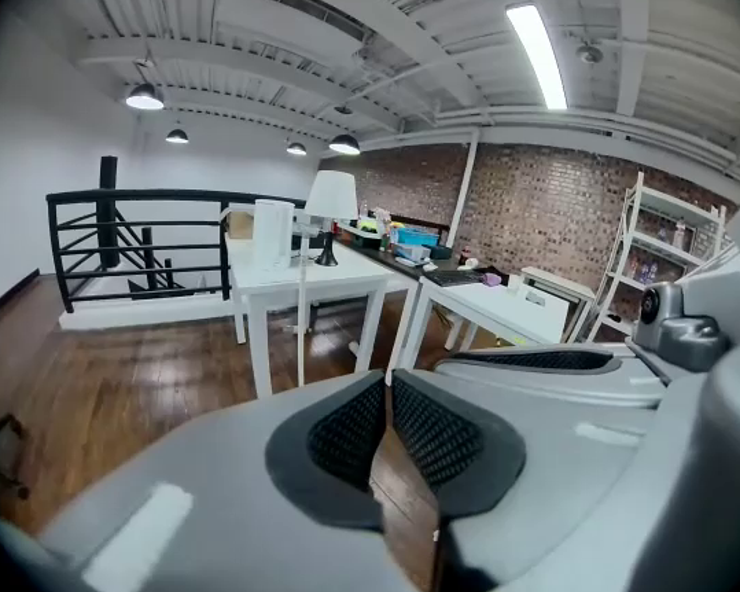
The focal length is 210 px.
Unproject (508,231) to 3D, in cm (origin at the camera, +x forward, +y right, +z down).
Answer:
(238.6, 189.3, -85.3)

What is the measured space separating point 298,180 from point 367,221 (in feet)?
17.403

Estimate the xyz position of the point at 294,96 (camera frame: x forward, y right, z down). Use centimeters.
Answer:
(283.8, -154.5, -377.8)

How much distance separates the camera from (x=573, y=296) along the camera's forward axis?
152.6cm

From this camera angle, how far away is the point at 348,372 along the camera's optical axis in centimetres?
132.5

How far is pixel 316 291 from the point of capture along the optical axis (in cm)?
67.6

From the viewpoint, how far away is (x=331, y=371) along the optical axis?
1.302 meters

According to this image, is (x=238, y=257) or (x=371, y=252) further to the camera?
(x=371, y=252)

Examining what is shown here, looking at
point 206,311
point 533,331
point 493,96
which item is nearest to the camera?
point 533,331

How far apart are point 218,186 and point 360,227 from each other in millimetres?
5257

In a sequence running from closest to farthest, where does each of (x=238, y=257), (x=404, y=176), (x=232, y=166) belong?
(x=238, y=257) < (x=404, y=176) < (x=232, y=166)

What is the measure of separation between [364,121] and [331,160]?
2.104 meters

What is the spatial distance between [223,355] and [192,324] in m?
0.466

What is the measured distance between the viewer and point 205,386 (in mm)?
955

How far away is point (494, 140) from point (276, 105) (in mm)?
4417

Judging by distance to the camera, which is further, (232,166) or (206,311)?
(232,166)

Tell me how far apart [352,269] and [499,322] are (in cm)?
58.7

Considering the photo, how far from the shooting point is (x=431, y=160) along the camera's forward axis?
309.0 centimetres

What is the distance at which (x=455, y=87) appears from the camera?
1.604 meters

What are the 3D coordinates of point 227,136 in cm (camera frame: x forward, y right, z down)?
(374.8, -368.0, -385.7)

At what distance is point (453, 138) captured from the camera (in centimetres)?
265.2

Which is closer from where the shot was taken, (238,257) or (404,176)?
(238,257)

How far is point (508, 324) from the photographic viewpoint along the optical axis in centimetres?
62.0
